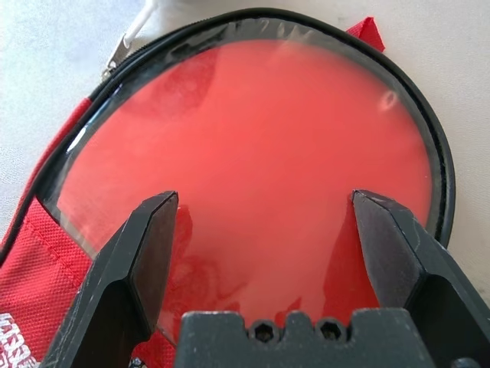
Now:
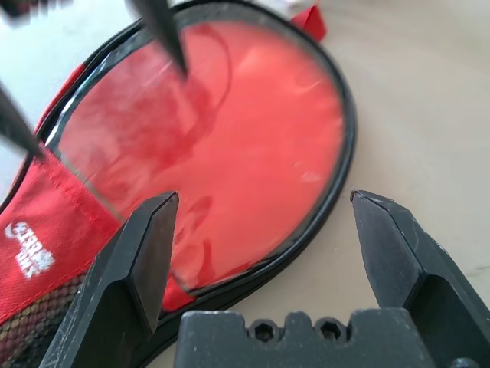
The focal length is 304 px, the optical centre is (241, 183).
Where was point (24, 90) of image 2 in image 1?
[21, 126]
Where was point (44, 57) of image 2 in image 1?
[46, 87]
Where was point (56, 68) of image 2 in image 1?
[59, 99]
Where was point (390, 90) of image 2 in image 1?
[478, 111]
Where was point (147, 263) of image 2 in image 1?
on the gripper
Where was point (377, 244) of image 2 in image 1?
on the gripper
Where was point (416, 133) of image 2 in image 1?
out of view
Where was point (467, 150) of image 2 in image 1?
out of view
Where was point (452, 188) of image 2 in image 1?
out of view
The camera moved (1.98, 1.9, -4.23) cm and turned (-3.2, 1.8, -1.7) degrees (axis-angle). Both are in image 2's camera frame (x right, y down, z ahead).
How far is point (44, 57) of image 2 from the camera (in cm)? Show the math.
Same point in image 1: (46, 87)
Lens distortion: small
Corrected for the turn = (46, 87) rotated by (3.2, -1.8, 1.7) degrees = (31, 60)
Shift in x = 31 - 44 = -13 px
Pixels from centre = 31 - 241 = -210 px
Depth = (focal length × move right - pixels from centre × move ahead) / shift = (304 × 1.98 - (-210) × (-4.23)) / (-13) = (601.92 - 888.3) / (-13) = -286.38 / (-13) = 22.0 cm
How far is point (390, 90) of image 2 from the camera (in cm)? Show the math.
Same point in image 1: (478, 111)
Lens distortion: small
Corrected for the turn = (478, 111) rotated by (3.2, -1.8, 1.7) degrees = (468, 102)
Shift in x = 468 - 390 = 78 px
Pixels from centre = 468 - 241 = 227 px
Depth = (focal length × move right - pixels from centre × move ahead) / shift = (304 × 1.98 - 227 × (-4.23)) / 78 = (601.92 - (-960.21)) / 78 = 1562.13 / 78 = 20.0 cm
